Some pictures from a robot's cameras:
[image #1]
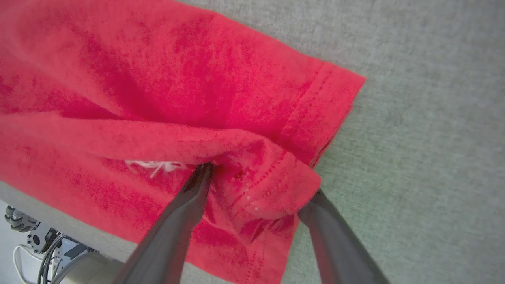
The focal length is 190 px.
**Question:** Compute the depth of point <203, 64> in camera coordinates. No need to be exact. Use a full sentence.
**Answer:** From the viewpoint of this photo, point <203, 64> is 89 mm away.

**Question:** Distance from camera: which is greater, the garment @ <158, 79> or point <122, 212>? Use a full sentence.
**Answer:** Between the garment @ <158, 79> and point <122, 212>, the greater distance from the camera belongs to point <122, 212>.

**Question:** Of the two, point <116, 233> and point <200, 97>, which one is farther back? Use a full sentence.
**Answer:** Of point <116, 233> and point <200, 97>, the one farther from the camera is point <116, 233>.

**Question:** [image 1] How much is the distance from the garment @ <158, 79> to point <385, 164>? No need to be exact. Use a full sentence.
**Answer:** The vector from the garment @ <158, 79> to point <385, 164> has a length of 114 mm.

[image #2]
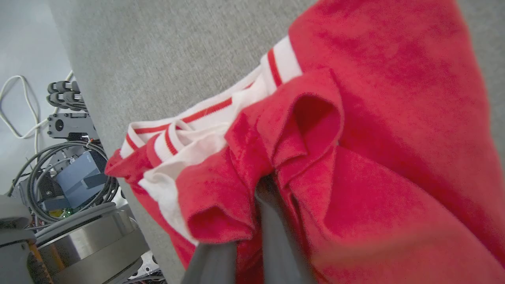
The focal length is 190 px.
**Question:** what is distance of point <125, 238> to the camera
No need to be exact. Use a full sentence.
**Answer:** Looking through the camera, point <125, 238> is about 303 mm away.

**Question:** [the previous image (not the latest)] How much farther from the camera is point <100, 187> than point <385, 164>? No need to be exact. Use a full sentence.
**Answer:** How much farther point <100, 187> is than point <385, 164> from the camera: 39 mm.

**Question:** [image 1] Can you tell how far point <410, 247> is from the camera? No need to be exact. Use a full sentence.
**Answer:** The estimated depth of point <410, 247> from the camera is 91 mm.

